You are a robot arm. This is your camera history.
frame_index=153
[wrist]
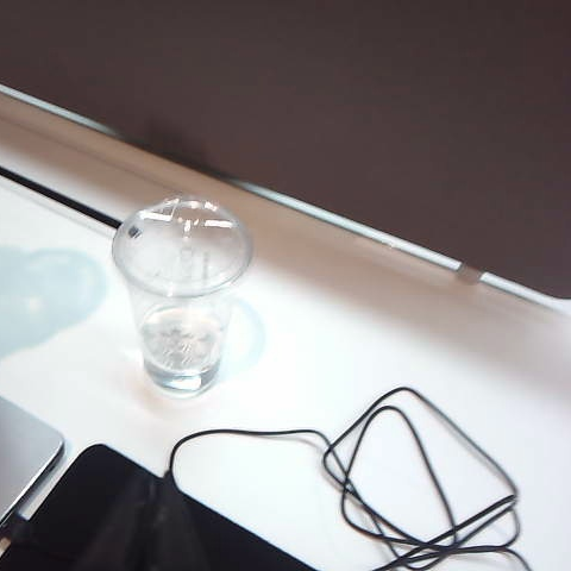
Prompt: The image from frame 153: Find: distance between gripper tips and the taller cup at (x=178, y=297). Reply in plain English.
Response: Looks like 24.5 centimetres.

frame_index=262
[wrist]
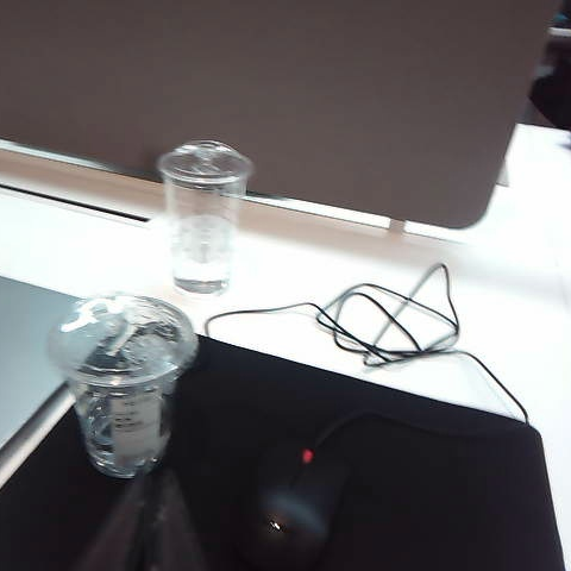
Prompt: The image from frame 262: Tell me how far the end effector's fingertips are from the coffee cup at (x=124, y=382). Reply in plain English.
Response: The gap is 22.9 centimetres.

